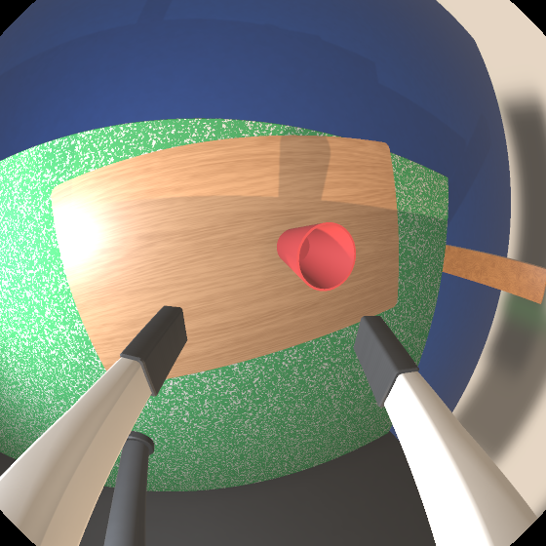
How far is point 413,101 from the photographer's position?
1.151m

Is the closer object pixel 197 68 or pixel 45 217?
pixel 45 217

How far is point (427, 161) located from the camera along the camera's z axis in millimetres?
1297

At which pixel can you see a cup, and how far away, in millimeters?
(319, 253), 356 millimeters

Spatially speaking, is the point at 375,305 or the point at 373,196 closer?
the point at 373,196

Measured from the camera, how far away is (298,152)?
34.1 centimetres

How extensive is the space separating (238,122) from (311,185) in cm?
16.3

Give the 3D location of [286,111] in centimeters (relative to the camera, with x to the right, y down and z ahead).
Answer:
(6.7, -82.0, 93.8)

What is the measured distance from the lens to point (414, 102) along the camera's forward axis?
1.155 metres

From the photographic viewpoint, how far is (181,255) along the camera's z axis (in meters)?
0.325

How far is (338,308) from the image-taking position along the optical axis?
1.438ft

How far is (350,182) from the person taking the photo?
1.257ft

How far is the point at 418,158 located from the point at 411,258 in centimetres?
134.1

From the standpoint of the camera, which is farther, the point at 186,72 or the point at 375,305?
the point at 186,72

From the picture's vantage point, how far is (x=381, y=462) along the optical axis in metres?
0.570

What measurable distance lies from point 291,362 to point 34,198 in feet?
1.924

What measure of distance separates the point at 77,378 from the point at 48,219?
313mm

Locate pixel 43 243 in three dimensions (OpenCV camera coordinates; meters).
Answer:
(-0.391, -0.051, 0.237)
